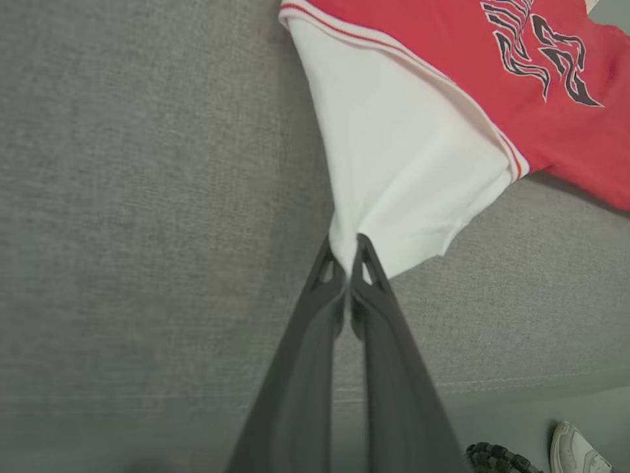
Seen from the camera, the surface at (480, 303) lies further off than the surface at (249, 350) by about 48 mm.
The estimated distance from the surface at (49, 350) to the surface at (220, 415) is 65 mm.
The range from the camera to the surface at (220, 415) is 131 mm.
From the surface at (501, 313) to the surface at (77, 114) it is 228 mm.
